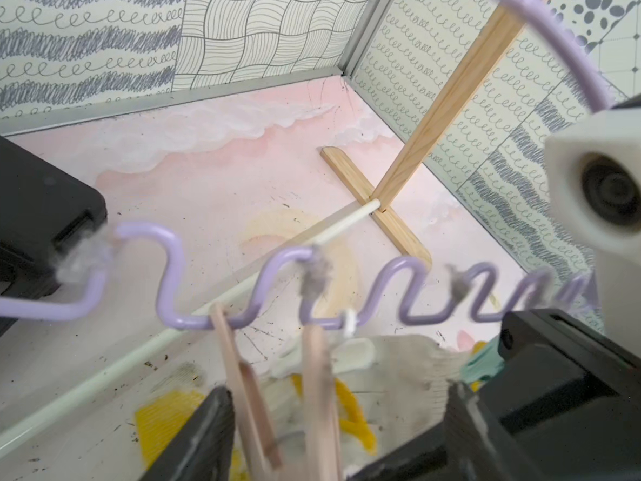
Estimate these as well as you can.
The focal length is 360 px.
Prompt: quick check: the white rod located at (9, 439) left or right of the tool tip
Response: Left.

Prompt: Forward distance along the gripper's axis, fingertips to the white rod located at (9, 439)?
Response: Roughly 2.9 inches.

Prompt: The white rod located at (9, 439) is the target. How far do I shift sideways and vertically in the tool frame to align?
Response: 7.9 inches left, then 5.3 inches down.

